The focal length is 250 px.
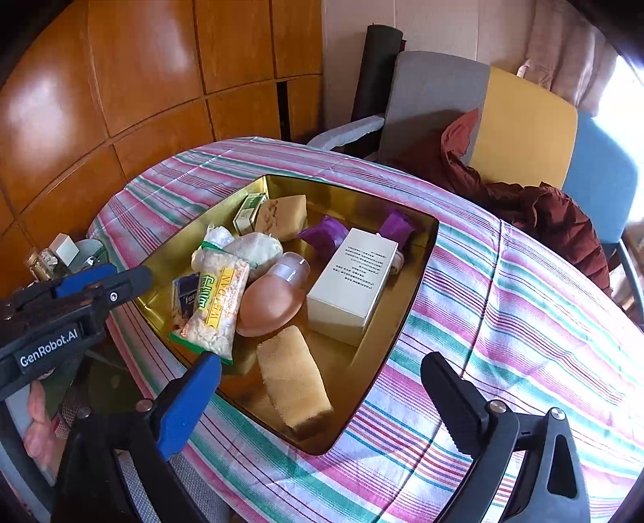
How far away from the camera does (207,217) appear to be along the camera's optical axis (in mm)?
305

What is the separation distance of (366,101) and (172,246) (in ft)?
3.362

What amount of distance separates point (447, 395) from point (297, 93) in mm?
1326

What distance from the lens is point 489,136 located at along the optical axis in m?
0.609

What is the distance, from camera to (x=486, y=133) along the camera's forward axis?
2.005 ft

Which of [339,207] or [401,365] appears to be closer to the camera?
[401,365]

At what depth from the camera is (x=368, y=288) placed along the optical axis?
194mm

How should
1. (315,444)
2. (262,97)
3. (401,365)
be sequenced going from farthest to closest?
(262,97)
(401,365)
(315,444)

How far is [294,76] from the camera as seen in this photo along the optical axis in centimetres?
89.8

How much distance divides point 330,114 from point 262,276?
1.373m

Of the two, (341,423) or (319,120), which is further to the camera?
(319,120)

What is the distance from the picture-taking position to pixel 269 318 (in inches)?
7.91

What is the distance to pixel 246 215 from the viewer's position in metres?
0.311

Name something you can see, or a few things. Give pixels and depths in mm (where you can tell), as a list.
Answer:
- tan bottle [274,302]: 207 mm
- dark red garment [535,201]
- snack bag [215,306]: 195 mm
- gold tin tray [407,298]
- yellow sponge [294,380]: 145 mm
- white box [354,278]: 201 mm

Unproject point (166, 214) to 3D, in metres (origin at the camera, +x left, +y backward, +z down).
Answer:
(0.294, -0.394, -0.127)

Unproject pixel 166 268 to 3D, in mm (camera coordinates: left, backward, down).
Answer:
(195, -272, -16)

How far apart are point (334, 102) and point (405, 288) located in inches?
52.77

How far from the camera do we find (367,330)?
232 mm
